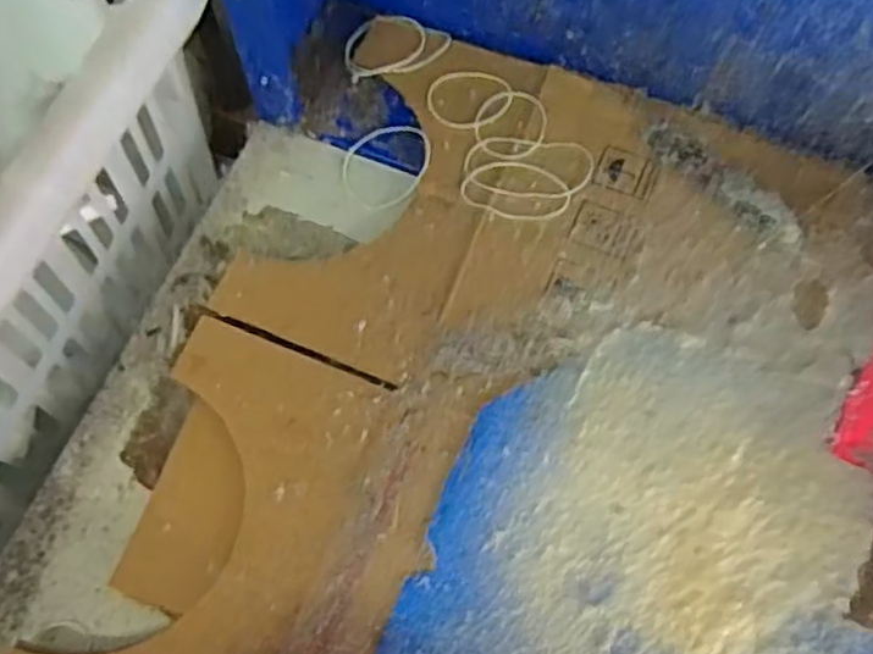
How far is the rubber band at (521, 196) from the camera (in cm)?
48.2
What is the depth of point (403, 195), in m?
0.490
